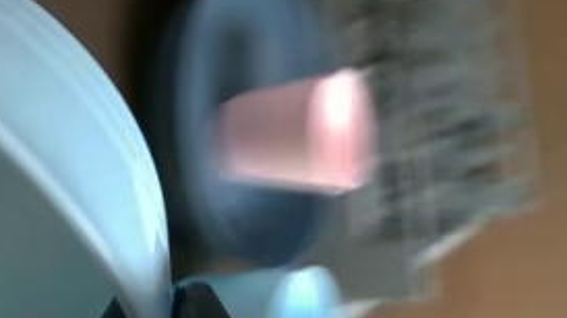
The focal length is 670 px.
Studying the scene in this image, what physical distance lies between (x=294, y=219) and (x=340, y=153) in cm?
7.6

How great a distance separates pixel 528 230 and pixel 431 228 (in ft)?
1.175

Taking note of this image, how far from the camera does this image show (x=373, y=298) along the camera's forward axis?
562mm

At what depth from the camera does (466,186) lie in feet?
2.855

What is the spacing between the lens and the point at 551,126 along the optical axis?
1.041 metres

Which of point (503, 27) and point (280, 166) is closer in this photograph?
point (280, 166)

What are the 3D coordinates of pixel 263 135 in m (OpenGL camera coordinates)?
(-0.014, 0.016, -0.439)

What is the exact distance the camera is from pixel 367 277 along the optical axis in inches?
22.15

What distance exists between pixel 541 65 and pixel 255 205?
68.0cm

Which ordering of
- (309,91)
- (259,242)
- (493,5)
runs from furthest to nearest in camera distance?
(493,5) > (259,242) > (309,91)

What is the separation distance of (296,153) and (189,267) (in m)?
0.099

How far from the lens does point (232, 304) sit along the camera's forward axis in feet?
1.263

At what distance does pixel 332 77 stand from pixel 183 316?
0.374 meters

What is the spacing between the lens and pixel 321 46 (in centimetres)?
56.5

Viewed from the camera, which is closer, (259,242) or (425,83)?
(259,242)

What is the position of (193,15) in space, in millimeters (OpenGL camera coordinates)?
(-52, 82, -378)

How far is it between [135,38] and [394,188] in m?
0.249

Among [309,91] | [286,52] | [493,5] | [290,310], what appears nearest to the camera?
[290,310]

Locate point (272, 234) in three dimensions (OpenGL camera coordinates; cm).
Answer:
(-1.0, -5.3, -49.2)

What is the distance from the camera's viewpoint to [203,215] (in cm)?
41.6

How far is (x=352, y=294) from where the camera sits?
22.37 inches

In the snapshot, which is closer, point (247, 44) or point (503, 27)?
point (247, 44)

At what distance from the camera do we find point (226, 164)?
466 mm
